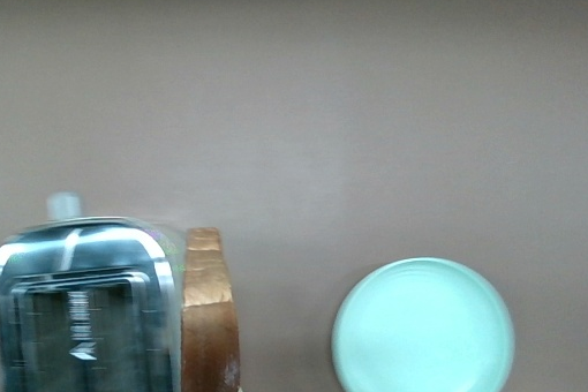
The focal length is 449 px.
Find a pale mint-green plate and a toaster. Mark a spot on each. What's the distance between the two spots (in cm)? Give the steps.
Pale mint-green plate: at (422, 341), depth ≈ 52.2 cm
Toaster: at (82, 349), depth ≈ 36.4 cm
Difference across the image ≈ 34.6 cm
Depth difference = 52.2 − 36.4 = 15.8 cm
Straight-line distance = √(difference across the image² + depth difference²) = √(34.6² + 15.8²) = 38.0 cm
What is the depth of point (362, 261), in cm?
53.0
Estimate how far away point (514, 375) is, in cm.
52.3
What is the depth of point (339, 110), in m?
0.53
